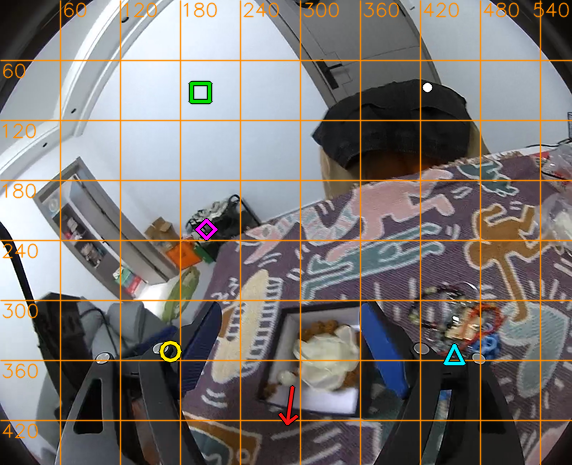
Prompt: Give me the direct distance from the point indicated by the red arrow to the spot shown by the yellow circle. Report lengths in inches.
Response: About 8.2 inches

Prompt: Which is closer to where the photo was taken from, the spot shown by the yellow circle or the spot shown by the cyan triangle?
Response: The spot shown by the yellow circle

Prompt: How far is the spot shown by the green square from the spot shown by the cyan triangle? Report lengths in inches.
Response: About 75.4 inches

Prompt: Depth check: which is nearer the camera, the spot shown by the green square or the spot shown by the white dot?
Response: The spot shown by the white dot

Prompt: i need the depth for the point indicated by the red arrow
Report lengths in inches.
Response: About 7.6 inches

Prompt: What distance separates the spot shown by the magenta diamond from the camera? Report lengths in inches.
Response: About 78.7 inches

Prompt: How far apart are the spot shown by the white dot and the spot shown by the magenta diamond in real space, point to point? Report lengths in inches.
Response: About 79.0 inches

